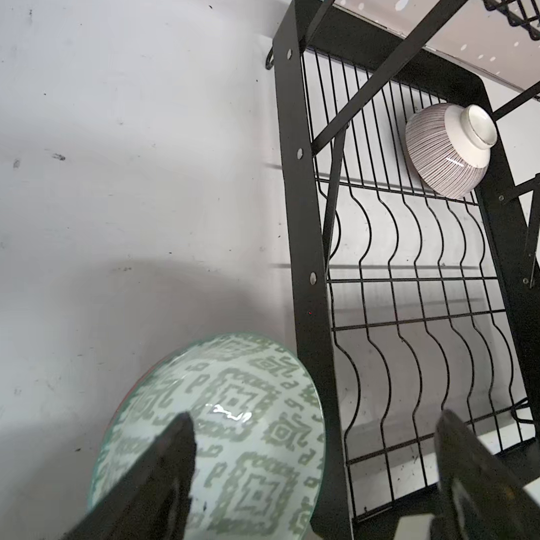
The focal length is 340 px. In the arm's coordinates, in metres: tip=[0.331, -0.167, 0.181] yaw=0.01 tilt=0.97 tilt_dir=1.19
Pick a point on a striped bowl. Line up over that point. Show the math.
Striped bowl: at (450, 134)
Where the gripper would land: (189, 404)
Offset right in the picture ~ 0.223 m
Offset up in the picture ~ 0.244 m
Picture right, in the arm's axes = (cos(yaw), sin(yaw)) = (cos(0.01), sin(0.01)) = (1.000, 0.010)
Picture up, in the arm's axes = (-sin(yaw), cos(yaw)) = (-0.010, 1.000)
Move = offset right * picture right + offset up * picture up = 0.223 * (1.000, 0.010) + 0.244 * (-0.010, 1.000) = (0.221, 0.246) m
Goal = tip + move = (0.331, -0.167) + (0.221, 0.246) = (0.552, 0.079) m
Length of the move = sqrt(0.221**2 + 0.246**2) = 0.331 m
Already lined up (within 0.02 m)? 0.331 >= 0.02, so no
